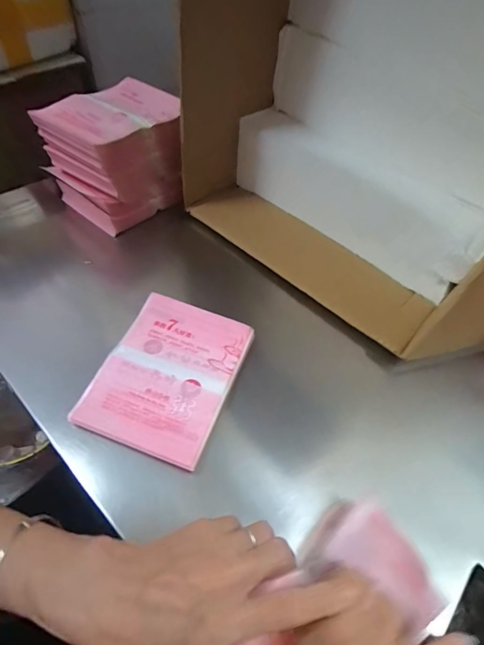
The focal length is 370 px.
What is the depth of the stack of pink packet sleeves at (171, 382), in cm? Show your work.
Edges: (192, 305), (128, 446)
Physical size ~ 15.7 cm
Size in the image = sqrt((192 - 128)**2 + (446 - 305)**2) = 155 px
Depth = focal length * physical size / size in the image = 370 * 15.7 / 155 = 37.5 cm
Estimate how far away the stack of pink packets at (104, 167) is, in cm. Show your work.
Edges: (117, 83), (116, 236)
Physical size ~ 21.6 cm
Size in the image = sqrt((117 - 116)**2 + (236 - 83)**2) = 153 px
Depth = focal length * physical size / size in the image = 370 * 21.6 / 153 = 52.2 cm
